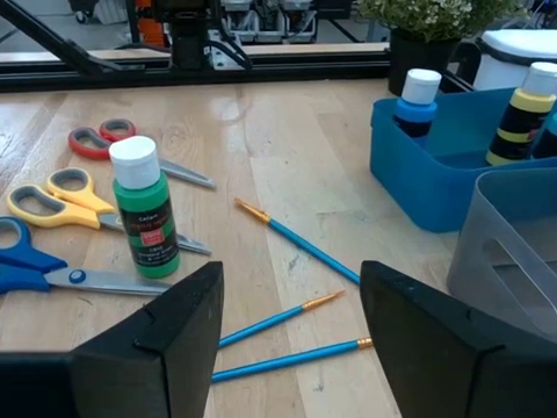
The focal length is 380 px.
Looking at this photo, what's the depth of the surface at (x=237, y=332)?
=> about 232 mm
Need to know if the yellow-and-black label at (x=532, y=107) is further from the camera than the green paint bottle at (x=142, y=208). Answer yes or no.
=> yes
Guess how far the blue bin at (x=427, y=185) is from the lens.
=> about 294 mm
